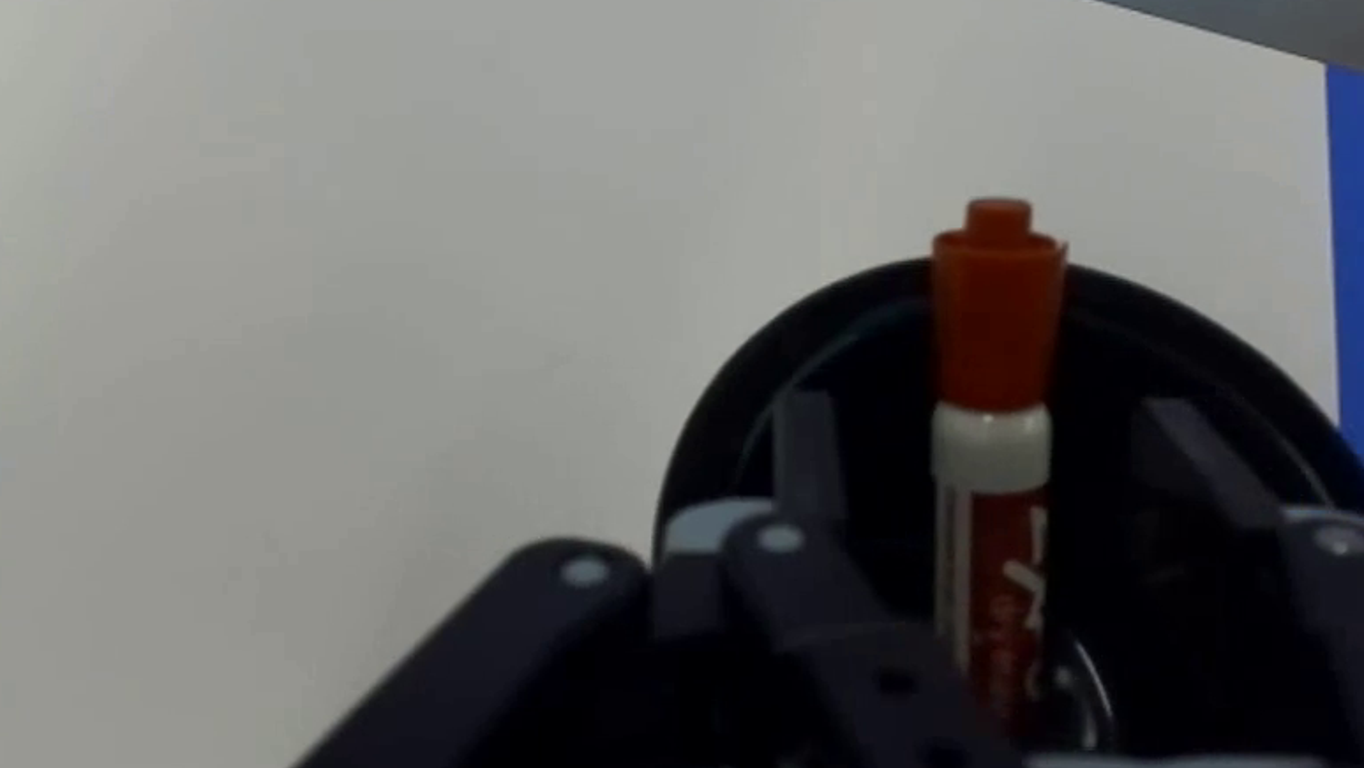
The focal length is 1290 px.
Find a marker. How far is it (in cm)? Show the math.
Position in the image: (997, 262)
Endpoints: (932, 466), (1049, 466)
Size in the image = 1049 - 932 = 117 px
Physical size ≈ 1.6 cm
Depth = focal length · physical size / size in the image = 1290 · 1.6 / 117 = 17.6 cm
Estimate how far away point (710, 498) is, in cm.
16.8
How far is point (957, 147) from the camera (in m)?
0.333
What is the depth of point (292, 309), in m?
0.279
